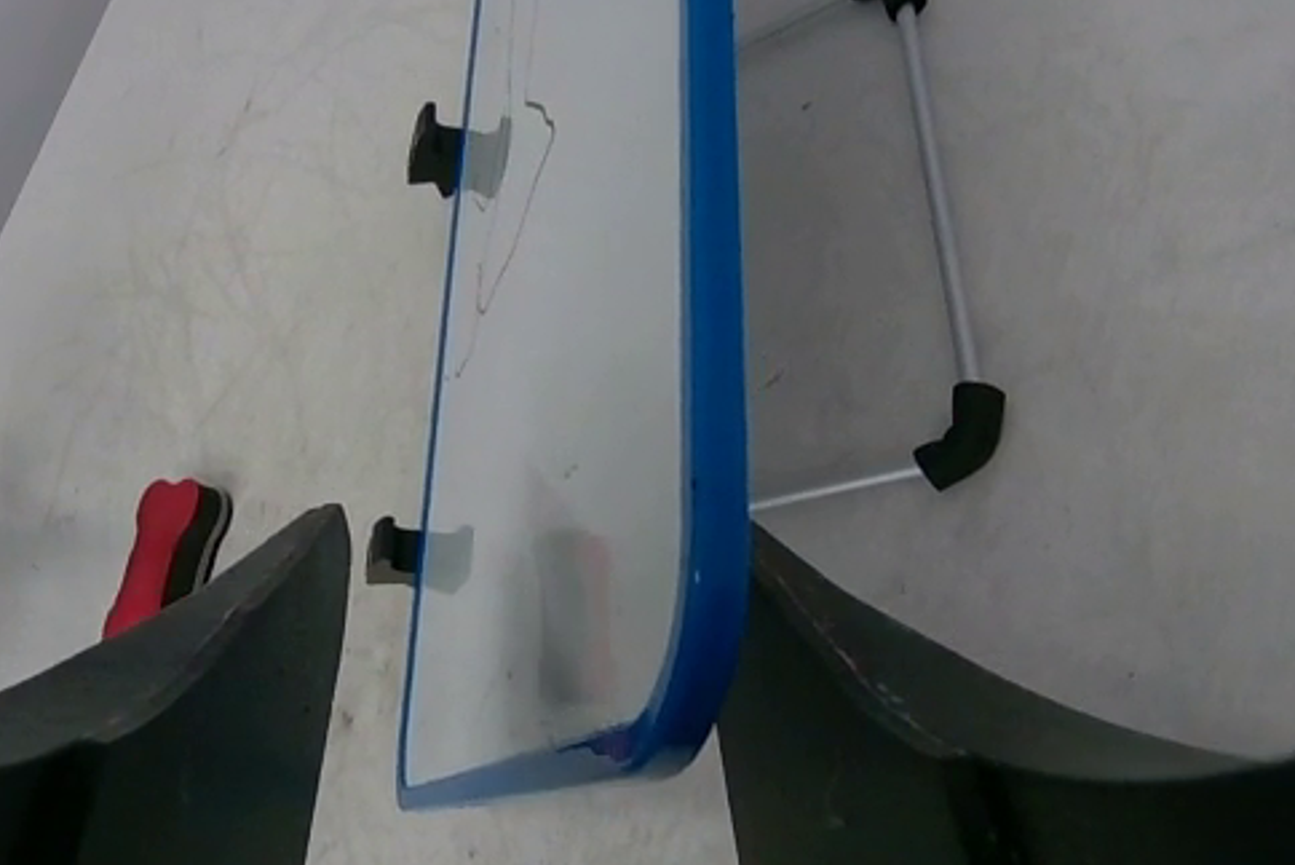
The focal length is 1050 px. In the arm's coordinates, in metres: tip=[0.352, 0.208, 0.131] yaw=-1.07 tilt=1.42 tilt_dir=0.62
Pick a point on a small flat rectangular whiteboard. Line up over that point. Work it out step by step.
Small flat rectangular whiteboard: at (579, 427)
Going straight down, the gripper lands at: (534, 546)
Gap right in the image ≈ 0.013 m
Gap up in the image ≈ 0.012 m
Image right, in the arm's axes = (cos(yaw), sin(yaw)) = (cos(-1.07), sin(-1.07)) = (0.480, -0.877)
Image up, in the arm's axes = (-sin(yaw), cos(yaw)) = (0.877, 0.480)
Move = gap right * image right + gap up * image up = 0.013 * (0.480, -0.877) + 0.012 * (0.877, 0.480) = (0.017, -0.006) m
Goal = tip + move = (0.352, 0.208) + (0.017, -0.006) = (0.369, 0.202) m
Length of the move = sqrt(0.017^2 + (-0.006)^2) = 0.018 m
Lined up before moving (within 0.02 m)? 0.018 < 0.02, so yes
